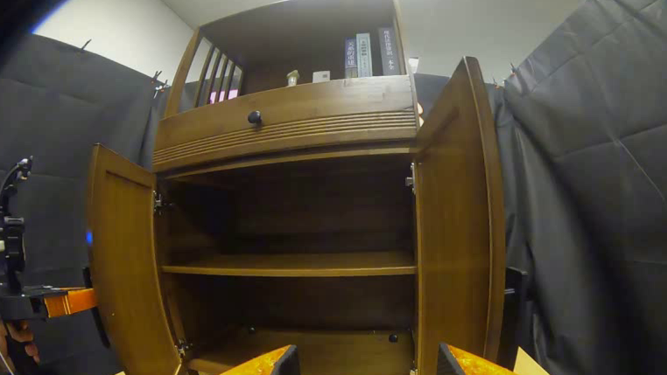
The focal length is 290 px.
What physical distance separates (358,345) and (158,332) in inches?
19.83

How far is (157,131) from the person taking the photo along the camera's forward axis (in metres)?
0.54

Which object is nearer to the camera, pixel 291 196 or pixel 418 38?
pixel 291 196

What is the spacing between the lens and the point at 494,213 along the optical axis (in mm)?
152

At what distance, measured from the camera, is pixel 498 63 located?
1.35m

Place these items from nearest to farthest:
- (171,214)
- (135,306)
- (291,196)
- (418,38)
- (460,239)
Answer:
(460,239) < (135,306) < (171,214) < (291,196) < (418,38)

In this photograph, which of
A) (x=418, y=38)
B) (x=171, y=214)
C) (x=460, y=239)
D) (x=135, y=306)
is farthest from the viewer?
(x=418, y=38)

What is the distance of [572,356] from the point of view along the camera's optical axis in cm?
52.7

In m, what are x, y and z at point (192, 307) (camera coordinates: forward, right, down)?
(0.574, -0.363, 0.313)

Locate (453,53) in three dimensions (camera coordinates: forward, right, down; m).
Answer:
(1.390, 0.661, -0.938)

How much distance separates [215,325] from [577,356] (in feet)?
3.90

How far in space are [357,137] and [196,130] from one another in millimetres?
328

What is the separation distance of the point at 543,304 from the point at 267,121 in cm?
114.2

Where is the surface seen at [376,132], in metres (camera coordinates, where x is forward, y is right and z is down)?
(0.445, 0.068, -0.103)

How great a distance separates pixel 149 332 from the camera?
40.7cm

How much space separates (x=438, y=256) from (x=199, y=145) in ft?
1.57

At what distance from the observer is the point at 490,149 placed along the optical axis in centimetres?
15.8

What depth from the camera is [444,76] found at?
4.430 feet

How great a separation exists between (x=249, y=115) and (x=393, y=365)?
25.62 inches

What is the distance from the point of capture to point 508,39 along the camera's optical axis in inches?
49.49

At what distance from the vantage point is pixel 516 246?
104.7cm

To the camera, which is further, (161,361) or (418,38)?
(418,38)

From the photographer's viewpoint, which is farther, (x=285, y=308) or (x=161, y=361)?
(x=285, y=308)
